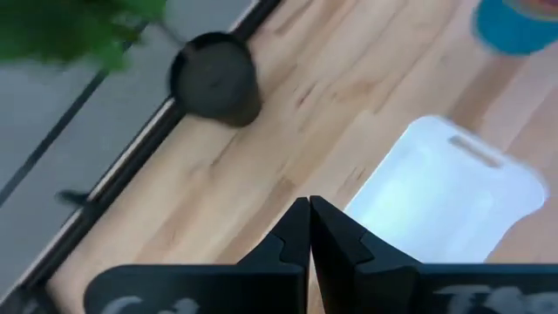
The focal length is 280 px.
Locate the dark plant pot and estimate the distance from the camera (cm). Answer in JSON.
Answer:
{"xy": [215, 79], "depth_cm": 36.2}

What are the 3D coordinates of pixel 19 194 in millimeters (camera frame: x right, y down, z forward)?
(-1190, 154, 1269)

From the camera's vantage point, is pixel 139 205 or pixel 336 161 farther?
pixel 139 205

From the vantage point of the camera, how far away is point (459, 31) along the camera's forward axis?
1.317 ft

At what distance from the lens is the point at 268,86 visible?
441 millimetres

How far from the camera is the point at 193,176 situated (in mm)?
432

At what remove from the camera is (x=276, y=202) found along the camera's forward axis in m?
0.396

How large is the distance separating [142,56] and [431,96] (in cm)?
135.7

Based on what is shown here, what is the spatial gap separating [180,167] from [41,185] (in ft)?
4.057

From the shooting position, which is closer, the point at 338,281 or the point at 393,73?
the point at 338,281

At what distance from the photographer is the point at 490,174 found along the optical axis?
1.002ft

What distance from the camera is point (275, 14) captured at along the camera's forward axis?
1.537 feet

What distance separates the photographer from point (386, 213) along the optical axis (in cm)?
36.2

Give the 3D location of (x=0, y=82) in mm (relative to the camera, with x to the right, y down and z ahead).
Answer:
(-1438, -397, 1433)

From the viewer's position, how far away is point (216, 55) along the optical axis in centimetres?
36.9

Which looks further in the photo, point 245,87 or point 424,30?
point 424,30

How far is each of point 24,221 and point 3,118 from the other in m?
0.551

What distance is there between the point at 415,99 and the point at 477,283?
0.404 metres
